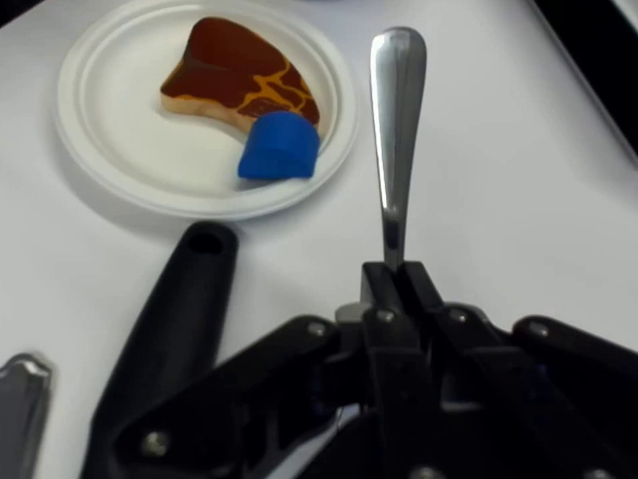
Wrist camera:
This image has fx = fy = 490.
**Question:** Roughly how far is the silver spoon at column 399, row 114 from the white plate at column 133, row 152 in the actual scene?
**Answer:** 13.8 centimetres

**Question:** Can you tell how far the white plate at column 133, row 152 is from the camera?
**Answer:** 23.7 centimetres

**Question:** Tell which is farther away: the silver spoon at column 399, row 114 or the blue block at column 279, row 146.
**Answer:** the blue block

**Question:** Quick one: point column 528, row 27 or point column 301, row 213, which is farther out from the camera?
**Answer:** point column 528, row 27

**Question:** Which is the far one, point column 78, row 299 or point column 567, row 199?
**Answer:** point column 567, row 199

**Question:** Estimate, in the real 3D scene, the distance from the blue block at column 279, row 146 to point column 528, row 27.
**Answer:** 22.6 centimetres

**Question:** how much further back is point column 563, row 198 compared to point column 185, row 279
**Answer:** 8.2 centimetres

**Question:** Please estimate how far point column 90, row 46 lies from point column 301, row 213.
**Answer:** 14.0 centimetres

